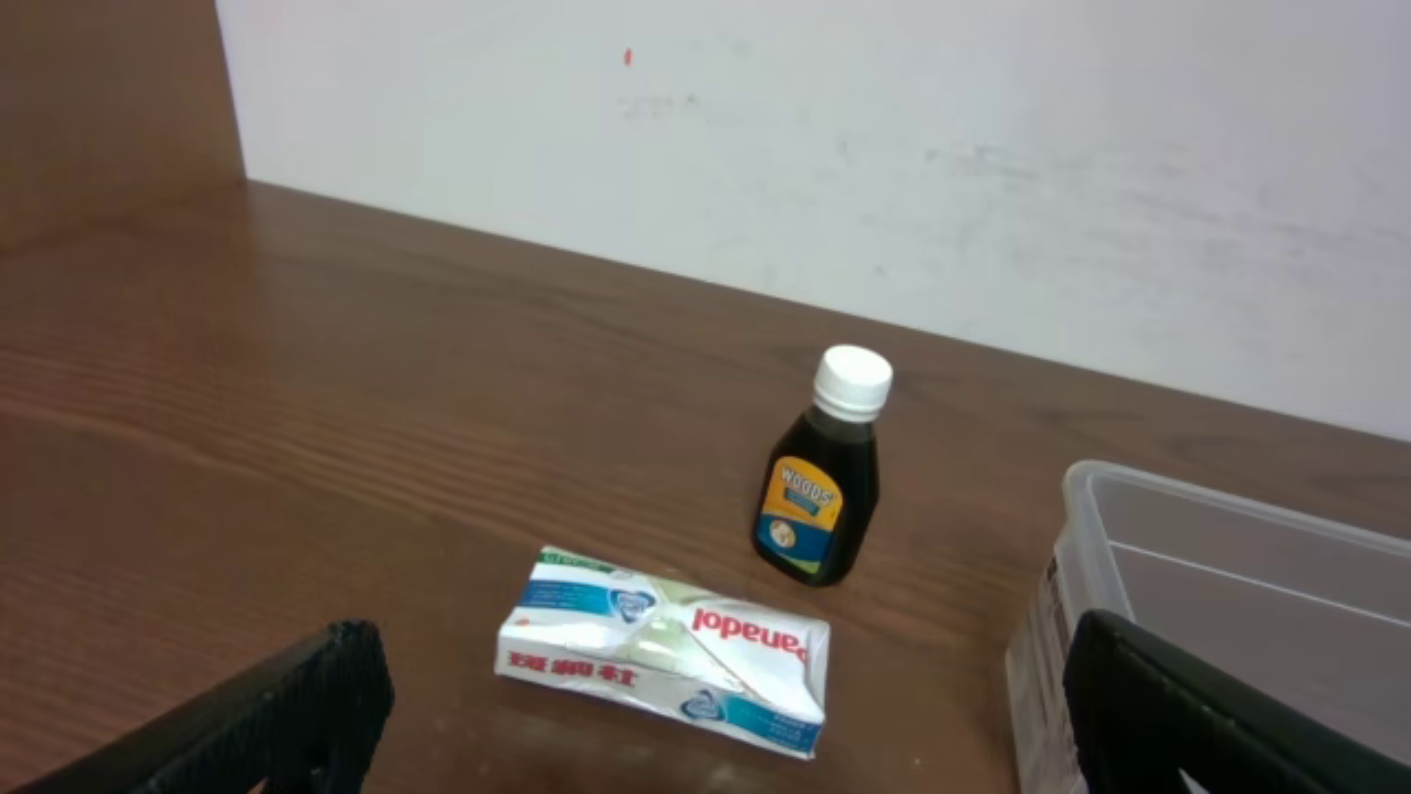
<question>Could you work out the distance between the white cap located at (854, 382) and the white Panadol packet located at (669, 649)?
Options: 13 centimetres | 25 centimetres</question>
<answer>13 centimetres</answer>
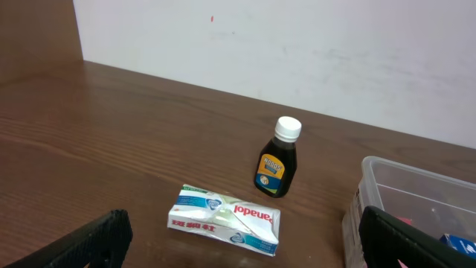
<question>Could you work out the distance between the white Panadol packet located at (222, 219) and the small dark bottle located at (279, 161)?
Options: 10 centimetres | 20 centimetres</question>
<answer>10 centimetres</answer>
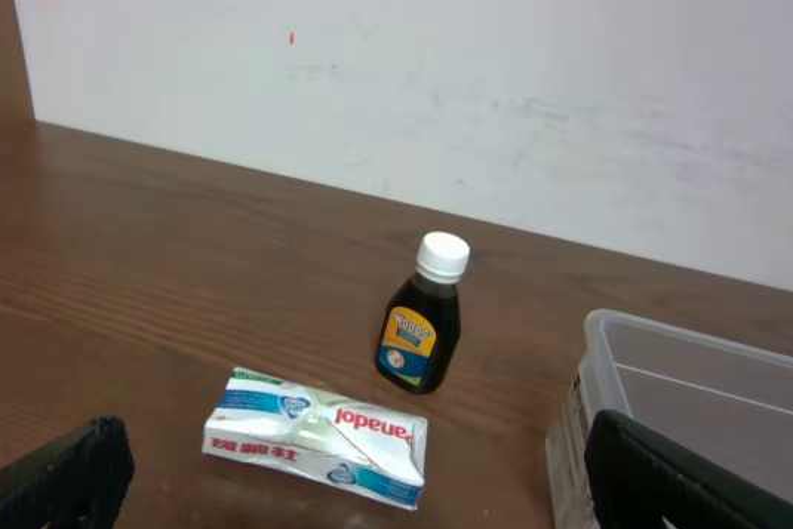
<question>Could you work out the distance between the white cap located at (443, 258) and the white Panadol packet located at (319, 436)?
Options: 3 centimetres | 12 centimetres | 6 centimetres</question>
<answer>12 centimetres</answer>
